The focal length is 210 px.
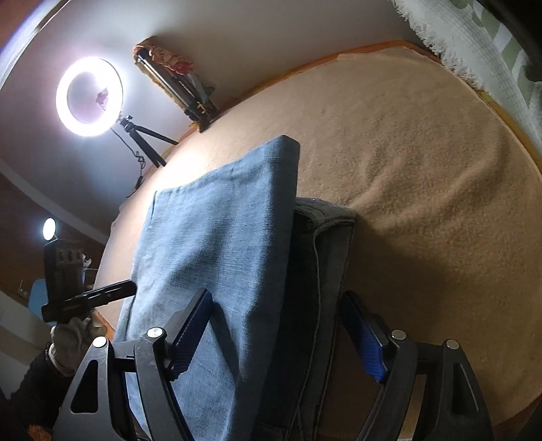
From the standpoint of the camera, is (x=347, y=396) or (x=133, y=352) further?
(x=347, y=396)

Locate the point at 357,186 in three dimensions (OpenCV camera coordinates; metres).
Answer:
(0.066, -0.036, 0.150)

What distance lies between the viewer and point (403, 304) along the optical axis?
9.4cm

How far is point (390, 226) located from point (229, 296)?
0.349 feet

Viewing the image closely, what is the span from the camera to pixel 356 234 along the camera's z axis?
0.13 metres

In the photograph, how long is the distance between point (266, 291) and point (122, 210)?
2.867 ft

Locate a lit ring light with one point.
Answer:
[88,96]

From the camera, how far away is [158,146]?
0.59 meters

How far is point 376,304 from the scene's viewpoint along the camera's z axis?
0.337 feet

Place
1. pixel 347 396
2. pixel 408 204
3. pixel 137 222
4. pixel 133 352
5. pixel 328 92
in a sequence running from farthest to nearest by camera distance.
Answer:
1. pixel 137 222
2. pixel 328 92
3. pixel 408 204
4. pixel 347 396
5. pixel 133 352

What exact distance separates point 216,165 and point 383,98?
0.25 meters

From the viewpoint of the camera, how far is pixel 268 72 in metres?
0.40

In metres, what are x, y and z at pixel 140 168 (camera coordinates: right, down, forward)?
(-0.531, -0.260, 0.698)

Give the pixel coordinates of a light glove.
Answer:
(70,339)

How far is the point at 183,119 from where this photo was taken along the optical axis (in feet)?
1.72

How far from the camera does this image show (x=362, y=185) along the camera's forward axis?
147 millimetres

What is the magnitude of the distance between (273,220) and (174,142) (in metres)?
0.62

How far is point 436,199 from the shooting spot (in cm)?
10.7

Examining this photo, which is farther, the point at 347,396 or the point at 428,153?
the point at 428,153

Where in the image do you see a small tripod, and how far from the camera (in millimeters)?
[143,144], 475 millimeters
